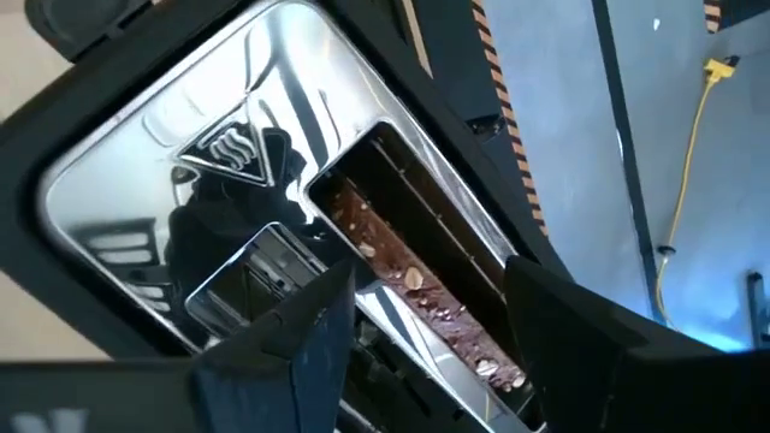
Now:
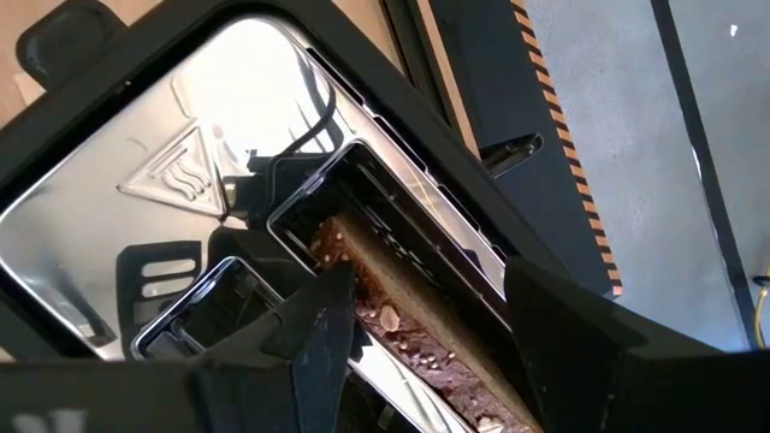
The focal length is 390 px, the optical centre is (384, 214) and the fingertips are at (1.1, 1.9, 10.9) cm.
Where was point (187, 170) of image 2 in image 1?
[234, 142]
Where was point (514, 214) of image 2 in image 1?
[507, 189]
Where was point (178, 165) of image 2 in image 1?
[227, 138]
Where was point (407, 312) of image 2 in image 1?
[427, 273]
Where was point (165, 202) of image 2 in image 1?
[214, 171]
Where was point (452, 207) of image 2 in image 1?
[458, 178]
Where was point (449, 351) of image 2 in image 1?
[460, 305]
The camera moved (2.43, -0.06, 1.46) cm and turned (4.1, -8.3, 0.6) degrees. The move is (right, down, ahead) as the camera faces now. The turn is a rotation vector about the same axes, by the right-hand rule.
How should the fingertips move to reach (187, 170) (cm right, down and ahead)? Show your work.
Same point in image 1: (234, 142)
Lens distortion: small
With the camera's turn undone = (234, 142) rotated by (-4.1, 8.3, -0.6) degrees = (296, 174)
Disparity in x = 296 - 187 = 109 px
Pixels from centre = 296 - 384 = -88 px
Depth = (focal length * move right - pixels from centre * move ahead) / disparity = (390 * 2.43 - (-88) * 1.46) / 109 = (947.7 - (-128.48)) / 109 = 1076.18 / 109 = 9.9 cm
Right of the camera = (x - centre x) * depth / focal length = (187 - 384) * 9.9 / 390 = -5.0 cm
Down from the camera = (y - centre y) * depth / focal length = (170 - 214) * 9.9 / 390 = -1.1 cm
From the fingertips = (right, down, depth) - fingertips = (-5.0, -1.1, 9.9) - (1.1, 1.9, 10.9) = (-6.1, -3.0, -1.0) cm
Between the fingers? no
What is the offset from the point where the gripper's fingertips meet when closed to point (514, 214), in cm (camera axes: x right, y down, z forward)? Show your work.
Same point in image 1: (507, 189)
Lens distortion: small
With the camera's turn undone = (507, 189) rotated by (-4.1, 8.3, -0.6) degrees = (572, 215)
Disparity in x = 572 - 514 = 58 px
Pixels from centre = 572 - 384 = 188 px
Depth = (focal length * move right - pixels from centre * move ahead) / disparity = (390 * 2.43 - 188 * 1.46) / 58 = (947.7 - 274.48) / 58 = 673.22 / 58 = 11.6 cm
Right of the camera = (x - centre x) * depth / focal length = (514 - 384) * 11.6 / 390 = 3.9 cm
Down from the camera = (y - centre y) * depth / focal length = (214 - 214) * 11.6 / 390 = 0.0 cm
From the fingertips = (right, down, depth) - fingertips = (3.9, 0.0, 11.6) - (1.1, 1.9, 10.9) = (2.8, -1.9, 0.7) cm
Between the fingers? maybe
